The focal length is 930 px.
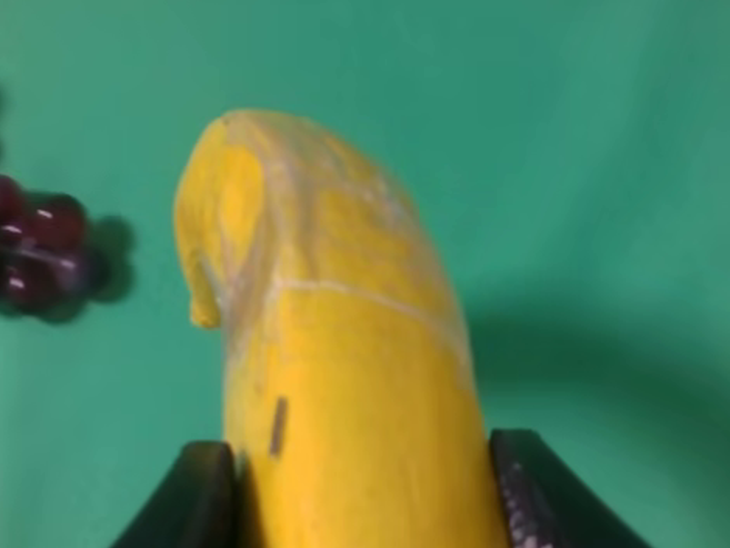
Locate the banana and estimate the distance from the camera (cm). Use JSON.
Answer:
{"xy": [342, 398], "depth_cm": 9.7}

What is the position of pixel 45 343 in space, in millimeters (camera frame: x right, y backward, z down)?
(-113, -327, 25)

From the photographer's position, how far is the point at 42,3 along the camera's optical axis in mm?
379

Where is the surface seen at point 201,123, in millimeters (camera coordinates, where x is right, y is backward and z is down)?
(-61, -344, -56)

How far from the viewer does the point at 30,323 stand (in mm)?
331

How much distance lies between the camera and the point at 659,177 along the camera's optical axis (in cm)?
30.0

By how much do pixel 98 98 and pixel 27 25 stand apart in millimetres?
53

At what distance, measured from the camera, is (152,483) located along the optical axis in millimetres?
302

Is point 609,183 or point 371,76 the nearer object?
point 609,183

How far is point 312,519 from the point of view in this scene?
9.0 centimetres

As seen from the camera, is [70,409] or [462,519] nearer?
[462,519]

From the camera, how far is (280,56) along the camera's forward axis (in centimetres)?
34.6

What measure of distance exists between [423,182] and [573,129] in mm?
52

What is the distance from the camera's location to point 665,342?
283mm

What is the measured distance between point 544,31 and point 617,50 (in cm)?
2.5

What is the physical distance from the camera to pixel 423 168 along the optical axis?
31.9cm

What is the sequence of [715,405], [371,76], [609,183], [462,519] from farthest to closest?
1. [371,76]
2. [609,183]
3. [715,405]
4. [462,519]

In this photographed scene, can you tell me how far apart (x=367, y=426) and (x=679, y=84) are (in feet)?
0.817
